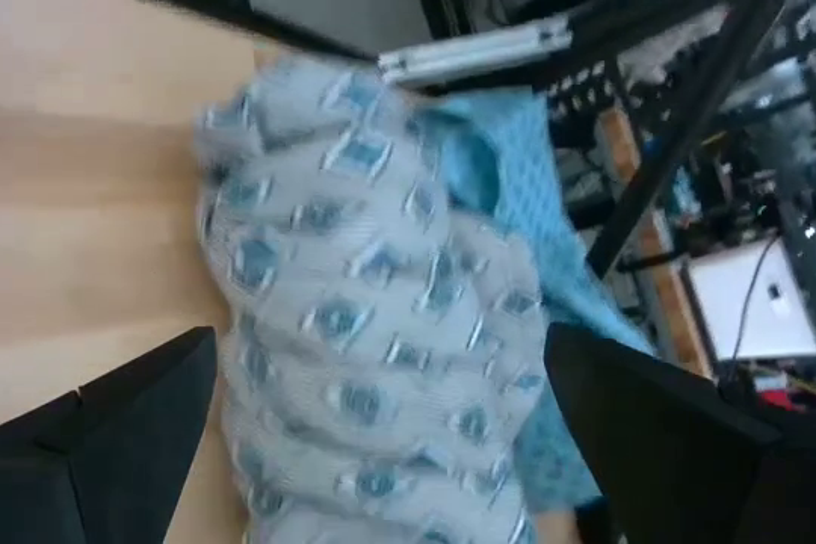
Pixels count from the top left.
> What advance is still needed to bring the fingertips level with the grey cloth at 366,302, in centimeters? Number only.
4.8
